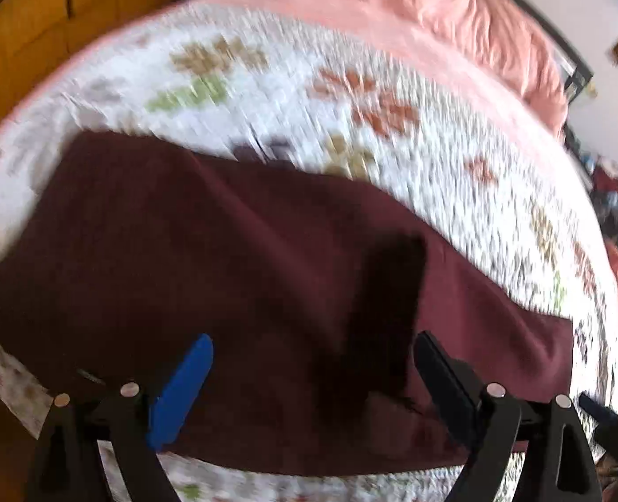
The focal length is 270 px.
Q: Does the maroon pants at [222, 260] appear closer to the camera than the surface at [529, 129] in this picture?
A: Yes
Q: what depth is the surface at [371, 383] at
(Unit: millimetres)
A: 156 mm
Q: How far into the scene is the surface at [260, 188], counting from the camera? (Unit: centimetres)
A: 19.8 cm
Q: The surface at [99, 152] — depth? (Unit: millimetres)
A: 176 mm
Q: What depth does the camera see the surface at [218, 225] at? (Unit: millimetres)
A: 180 mm
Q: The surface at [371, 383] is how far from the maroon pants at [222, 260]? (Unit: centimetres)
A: 12.4 cm
